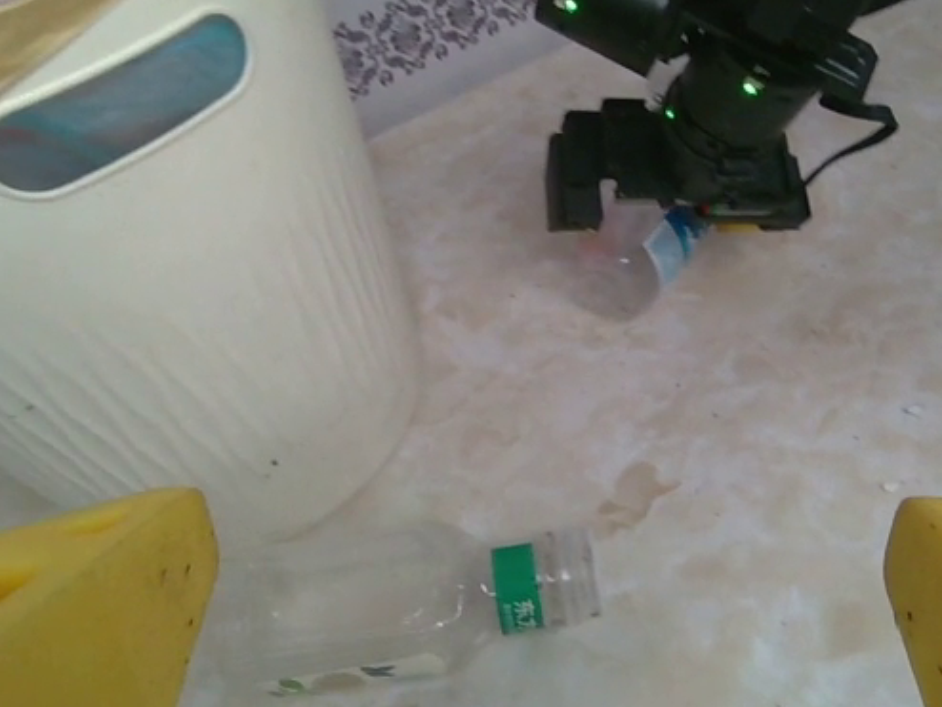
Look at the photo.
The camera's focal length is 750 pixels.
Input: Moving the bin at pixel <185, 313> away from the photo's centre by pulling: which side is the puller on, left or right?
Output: left
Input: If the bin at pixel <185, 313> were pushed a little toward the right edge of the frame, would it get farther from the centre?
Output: no
